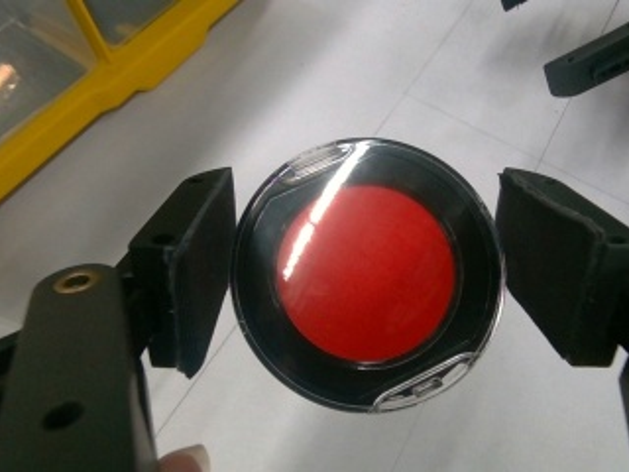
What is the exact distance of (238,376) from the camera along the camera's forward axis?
0.195 meters

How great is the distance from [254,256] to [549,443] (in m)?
0.173

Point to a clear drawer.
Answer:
[42, 89]

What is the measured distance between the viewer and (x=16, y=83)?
0.224m

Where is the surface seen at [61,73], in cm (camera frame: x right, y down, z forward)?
(-13.2, -8.5, 23.1)

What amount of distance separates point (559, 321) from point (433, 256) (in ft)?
0.093

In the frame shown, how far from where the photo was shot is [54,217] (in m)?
0.229

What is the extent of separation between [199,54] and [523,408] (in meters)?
0.277

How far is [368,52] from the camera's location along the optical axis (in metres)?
0.287

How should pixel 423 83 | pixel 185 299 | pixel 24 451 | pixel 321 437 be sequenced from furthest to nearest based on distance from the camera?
pixel 423 83, pixel 321 437, pixel 185 299, pixel 24 451

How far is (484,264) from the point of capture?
88 mm

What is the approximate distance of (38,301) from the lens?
0.070m

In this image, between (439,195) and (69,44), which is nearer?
(439,195)

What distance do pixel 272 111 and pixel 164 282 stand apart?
0.204 m

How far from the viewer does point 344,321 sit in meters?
0.086

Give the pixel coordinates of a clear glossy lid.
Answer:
[368, 272]

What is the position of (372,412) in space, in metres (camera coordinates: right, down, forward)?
(0.011, 0.034, 0.082)

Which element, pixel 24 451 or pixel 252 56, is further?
pixel 252 56

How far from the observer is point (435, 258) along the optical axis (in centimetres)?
8.8
